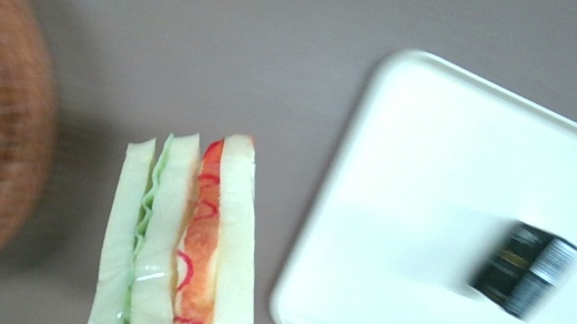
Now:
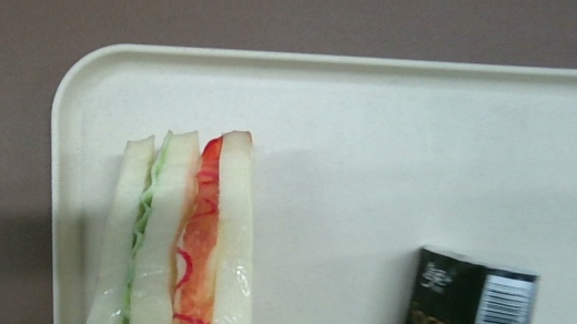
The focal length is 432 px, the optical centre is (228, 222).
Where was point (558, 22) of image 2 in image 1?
out of view
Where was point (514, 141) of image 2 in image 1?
out of view
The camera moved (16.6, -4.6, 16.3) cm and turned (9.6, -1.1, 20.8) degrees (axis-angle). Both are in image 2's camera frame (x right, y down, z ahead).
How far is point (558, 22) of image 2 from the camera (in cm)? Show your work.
Same point in image 1: out of view, so can't triangulate
Depth by eye ≈ 21.8 cm
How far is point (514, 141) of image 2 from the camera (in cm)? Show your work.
Same point in image 1: out of view, so can't triangulate
Depth by eye ≈ 22.0 cm
